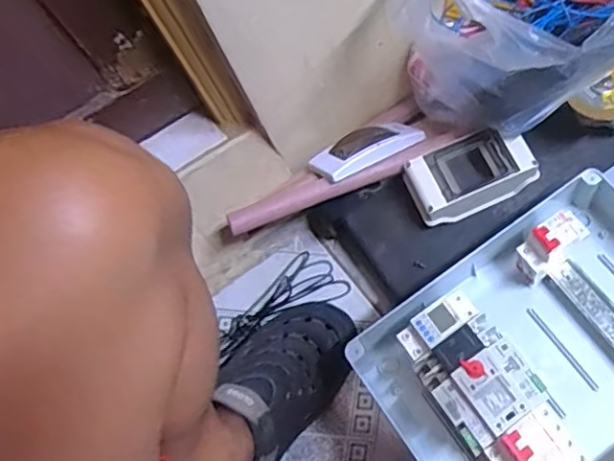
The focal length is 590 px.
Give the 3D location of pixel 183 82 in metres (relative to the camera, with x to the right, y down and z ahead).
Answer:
(-0.126, -0.159, 0.693)

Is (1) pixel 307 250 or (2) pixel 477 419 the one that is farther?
(1) pixel 307 250

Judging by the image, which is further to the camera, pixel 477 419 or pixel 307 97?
pixel 307 97

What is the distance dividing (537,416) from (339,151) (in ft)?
1.267

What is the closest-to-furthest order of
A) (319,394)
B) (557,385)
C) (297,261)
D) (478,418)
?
(478,418)
(557,385)
(319,394)
(297,261)

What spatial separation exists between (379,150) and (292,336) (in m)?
0.245

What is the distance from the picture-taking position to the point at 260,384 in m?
0.683

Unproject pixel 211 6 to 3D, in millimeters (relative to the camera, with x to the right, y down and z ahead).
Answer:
(-80, -201, 572)

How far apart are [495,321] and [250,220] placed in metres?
0.307

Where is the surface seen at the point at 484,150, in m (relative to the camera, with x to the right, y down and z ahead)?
(0.220, -0.100, 0.709)

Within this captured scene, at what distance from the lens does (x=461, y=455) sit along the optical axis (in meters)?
0.606

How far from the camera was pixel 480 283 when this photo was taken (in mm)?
679

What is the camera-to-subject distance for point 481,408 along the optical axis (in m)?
0.543

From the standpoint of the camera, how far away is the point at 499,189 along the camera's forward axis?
2.264ft

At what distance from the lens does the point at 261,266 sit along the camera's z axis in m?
0.838

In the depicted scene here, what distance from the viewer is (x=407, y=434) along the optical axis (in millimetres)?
636

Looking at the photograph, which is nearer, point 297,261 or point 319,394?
point 319,394

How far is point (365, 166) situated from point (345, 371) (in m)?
0.250

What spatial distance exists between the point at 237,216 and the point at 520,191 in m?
0.344

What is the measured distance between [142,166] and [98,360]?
105mm

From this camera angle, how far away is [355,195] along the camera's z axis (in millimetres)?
760

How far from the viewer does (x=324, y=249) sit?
82.3cm

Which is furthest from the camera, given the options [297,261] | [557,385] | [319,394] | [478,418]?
[297,261]
